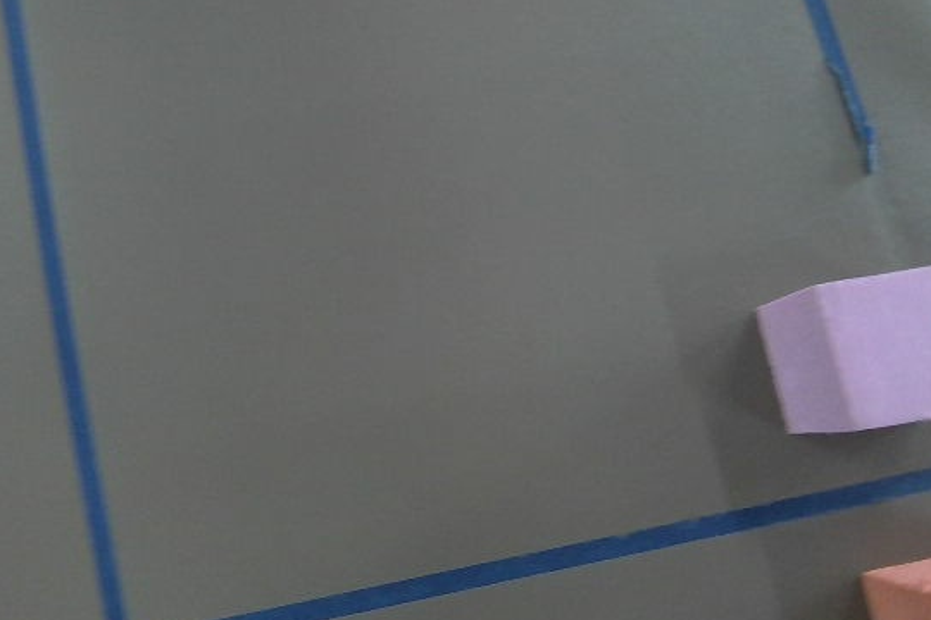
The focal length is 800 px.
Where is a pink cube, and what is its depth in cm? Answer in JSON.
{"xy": [859, 345], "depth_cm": 31.5}
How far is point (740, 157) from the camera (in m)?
0.391
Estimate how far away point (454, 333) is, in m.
0.381
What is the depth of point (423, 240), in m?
0.389
